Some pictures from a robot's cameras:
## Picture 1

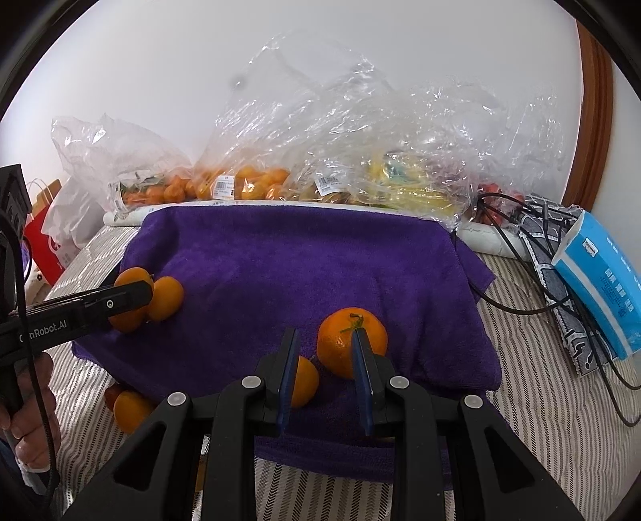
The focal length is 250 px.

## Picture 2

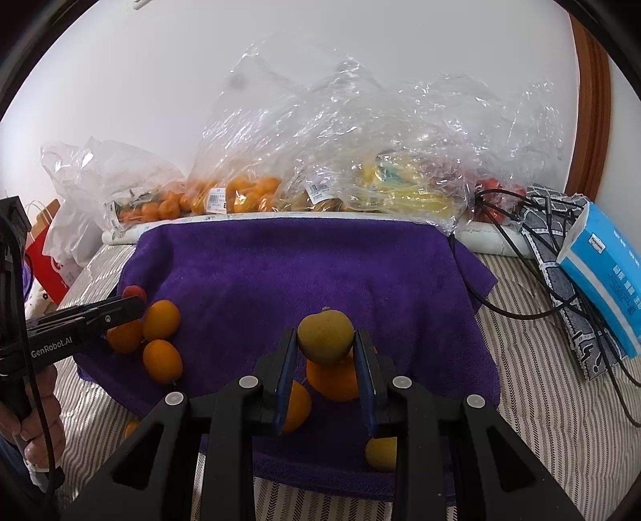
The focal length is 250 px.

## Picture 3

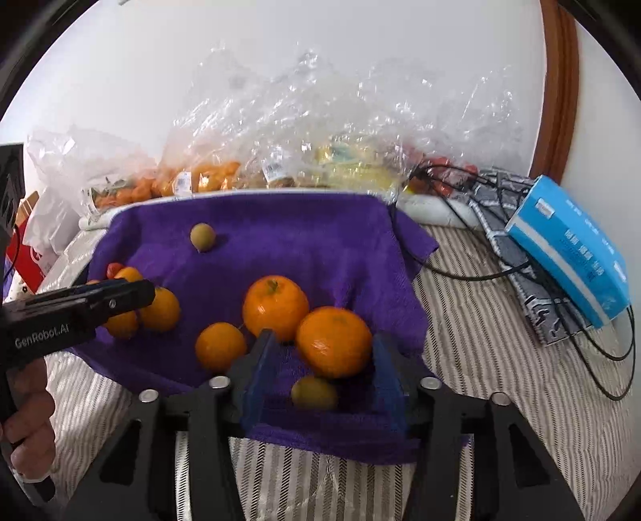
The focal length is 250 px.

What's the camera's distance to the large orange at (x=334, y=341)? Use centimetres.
12.3
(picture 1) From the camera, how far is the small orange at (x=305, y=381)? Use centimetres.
12.4
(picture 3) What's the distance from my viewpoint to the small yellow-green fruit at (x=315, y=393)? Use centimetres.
11.6
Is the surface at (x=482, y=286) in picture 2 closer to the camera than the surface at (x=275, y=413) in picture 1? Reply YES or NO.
NO
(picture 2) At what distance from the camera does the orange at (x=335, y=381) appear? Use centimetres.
12.4
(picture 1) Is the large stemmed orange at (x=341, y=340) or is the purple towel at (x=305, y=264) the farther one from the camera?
purple towel
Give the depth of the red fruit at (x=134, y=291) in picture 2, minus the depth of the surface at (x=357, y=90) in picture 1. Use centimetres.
-11.0
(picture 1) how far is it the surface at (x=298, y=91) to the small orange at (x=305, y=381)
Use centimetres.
34.2
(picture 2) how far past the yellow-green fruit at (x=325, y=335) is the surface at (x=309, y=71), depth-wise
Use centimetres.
15.9
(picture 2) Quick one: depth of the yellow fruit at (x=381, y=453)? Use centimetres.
9.8
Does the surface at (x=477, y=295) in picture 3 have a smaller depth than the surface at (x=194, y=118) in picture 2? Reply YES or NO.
YES
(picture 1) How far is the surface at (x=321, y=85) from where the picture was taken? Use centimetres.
27.5
